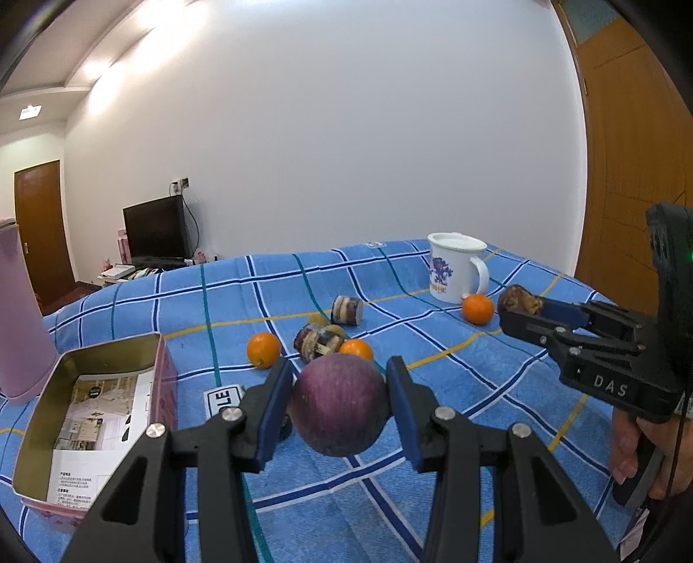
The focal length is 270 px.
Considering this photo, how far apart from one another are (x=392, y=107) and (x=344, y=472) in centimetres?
138.6

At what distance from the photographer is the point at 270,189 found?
4.453 feet

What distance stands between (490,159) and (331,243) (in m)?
0.942

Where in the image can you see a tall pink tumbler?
[17,328]

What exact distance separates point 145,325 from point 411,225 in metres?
1.212

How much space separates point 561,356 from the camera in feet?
0.353

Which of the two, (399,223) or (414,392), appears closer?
(414,392)

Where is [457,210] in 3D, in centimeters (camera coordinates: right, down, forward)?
(57.7, -42.1, 115.5)

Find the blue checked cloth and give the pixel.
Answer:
[477, 389]

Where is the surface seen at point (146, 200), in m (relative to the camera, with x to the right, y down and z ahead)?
(-1.559, -0.775, 1.613)

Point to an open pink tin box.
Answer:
(86,415)

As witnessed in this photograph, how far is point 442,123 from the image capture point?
3.283ft

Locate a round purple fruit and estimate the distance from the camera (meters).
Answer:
(340, 411), 0.095 meters

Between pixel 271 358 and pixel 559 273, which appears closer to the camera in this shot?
pixel 271 358

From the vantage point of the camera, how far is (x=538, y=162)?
0.916 metres

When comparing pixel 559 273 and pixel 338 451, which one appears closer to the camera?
pixel 338 451

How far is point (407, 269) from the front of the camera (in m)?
0.459

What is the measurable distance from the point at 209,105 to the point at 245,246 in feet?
3.271

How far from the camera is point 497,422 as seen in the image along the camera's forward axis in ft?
0.574

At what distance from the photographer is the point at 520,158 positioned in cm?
94.6

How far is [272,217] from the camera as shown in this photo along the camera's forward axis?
1.421 m
